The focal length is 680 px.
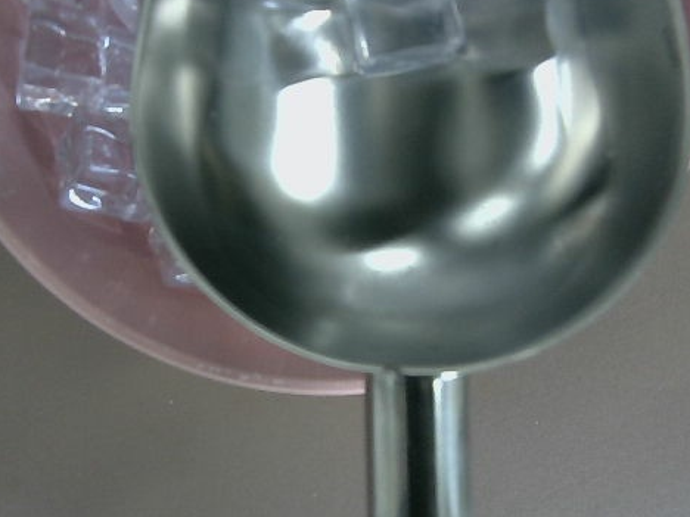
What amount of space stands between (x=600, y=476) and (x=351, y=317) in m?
0.194

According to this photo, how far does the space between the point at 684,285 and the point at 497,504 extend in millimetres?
114

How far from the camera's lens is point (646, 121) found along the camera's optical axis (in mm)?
129

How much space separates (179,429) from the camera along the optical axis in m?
0.258

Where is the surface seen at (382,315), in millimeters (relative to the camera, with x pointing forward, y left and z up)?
(124, -7, -10)

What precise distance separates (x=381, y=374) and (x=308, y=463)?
0.165 meters

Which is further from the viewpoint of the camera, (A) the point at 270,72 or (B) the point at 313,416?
(B) the point at 313,416

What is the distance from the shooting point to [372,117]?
0.442 feet

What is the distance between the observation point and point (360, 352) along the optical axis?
115 mm

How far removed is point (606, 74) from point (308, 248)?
0.068 metres

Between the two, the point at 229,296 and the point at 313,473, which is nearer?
the point at 229,296

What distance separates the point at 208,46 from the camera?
130 millimetres

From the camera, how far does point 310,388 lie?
164 mm

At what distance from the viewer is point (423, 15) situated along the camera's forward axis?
5.40 inches

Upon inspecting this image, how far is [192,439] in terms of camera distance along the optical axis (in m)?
0.259

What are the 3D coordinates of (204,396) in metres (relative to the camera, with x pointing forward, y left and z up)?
(0.259, 0.053, -0.052)

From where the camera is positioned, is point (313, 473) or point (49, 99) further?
point (313, 473)

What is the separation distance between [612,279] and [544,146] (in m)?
0.029

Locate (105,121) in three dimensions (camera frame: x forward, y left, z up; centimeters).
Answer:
(18.9, 6.7, 3.8)

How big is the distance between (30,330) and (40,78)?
108 mm

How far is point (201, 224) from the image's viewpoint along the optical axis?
0.404 ft

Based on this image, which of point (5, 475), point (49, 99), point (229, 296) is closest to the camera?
point (229, 296)

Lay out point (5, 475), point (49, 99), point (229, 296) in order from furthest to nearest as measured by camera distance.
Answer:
1. point (5, 475)
2. point (49, 99)
3. point (229, 296)
